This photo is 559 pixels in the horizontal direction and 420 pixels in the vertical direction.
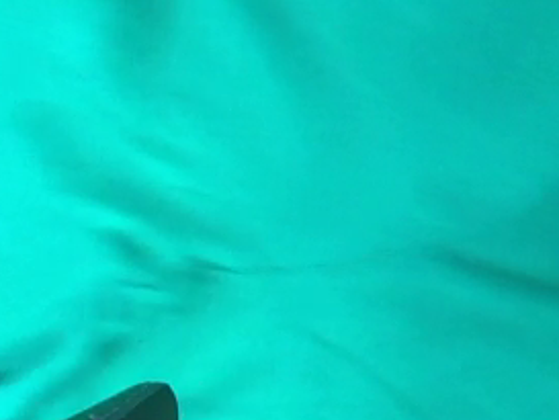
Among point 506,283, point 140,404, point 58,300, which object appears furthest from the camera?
point 58,300

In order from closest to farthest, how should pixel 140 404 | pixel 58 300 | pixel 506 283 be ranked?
pixel 140 404
pixel 506 283
pixel 58 300

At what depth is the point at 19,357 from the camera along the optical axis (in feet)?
1.26

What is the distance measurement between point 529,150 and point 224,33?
98mm

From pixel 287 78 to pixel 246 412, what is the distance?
0.13 metres

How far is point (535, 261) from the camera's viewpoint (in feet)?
0.70

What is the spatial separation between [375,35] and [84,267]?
0.540 feet

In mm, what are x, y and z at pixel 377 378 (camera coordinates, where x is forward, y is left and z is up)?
(262, -32, -55)

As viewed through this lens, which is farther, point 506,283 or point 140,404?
point 506,283

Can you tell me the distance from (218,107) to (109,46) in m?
0.04

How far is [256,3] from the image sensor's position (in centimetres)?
24.0

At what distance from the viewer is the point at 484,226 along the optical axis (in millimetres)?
221

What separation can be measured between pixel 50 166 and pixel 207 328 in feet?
0.27

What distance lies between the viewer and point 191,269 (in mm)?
295

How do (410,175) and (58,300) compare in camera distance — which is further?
(58,300)

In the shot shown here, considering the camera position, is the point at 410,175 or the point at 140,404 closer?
the point at 140,404

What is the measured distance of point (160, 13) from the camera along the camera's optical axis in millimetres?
262

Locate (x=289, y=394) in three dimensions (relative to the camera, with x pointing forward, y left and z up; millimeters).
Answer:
(287, -4, -66)

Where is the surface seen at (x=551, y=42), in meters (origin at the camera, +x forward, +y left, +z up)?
(0.191, -0.065, 0.041)

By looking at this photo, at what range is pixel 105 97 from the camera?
0.947 ft

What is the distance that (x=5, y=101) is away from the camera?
32.1 centimetres

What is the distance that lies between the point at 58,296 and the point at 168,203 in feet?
0.29

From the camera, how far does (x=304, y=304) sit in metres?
0.27
